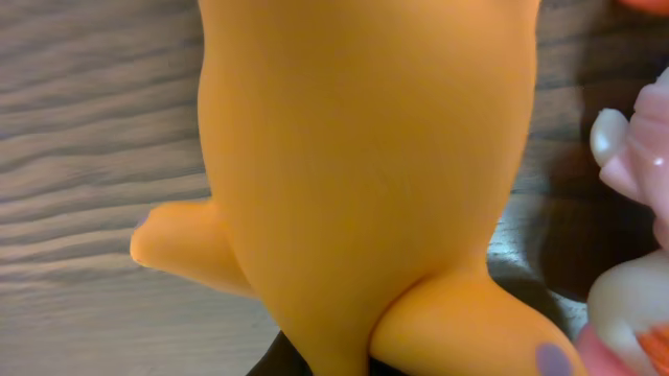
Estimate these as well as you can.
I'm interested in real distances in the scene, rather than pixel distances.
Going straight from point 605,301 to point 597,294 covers 0.4 cm.
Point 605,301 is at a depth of 8.7 cm.
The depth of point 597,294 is 9.1 cm.
